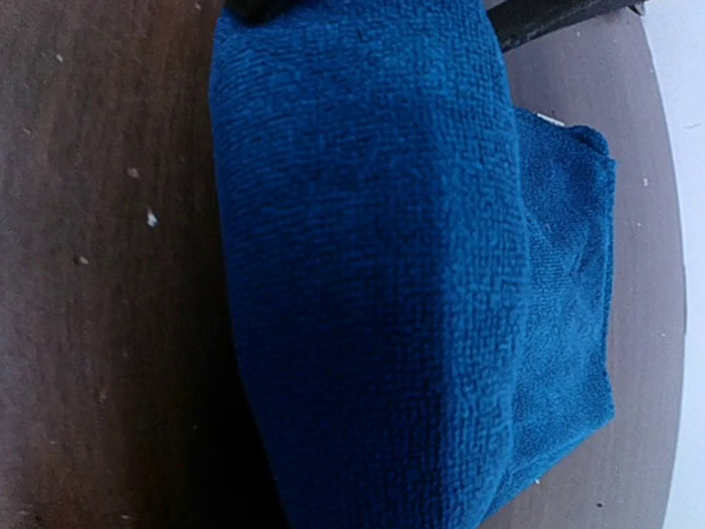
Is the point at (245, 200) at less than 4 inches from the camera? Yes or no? Yes.
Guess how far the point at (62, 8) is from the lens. Approximately 6.7 centimeters.
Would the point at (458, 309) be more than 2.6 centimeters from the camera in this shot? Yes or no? Yes.
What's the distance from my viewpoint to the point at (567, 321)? Approximately 15.4 centimeters.
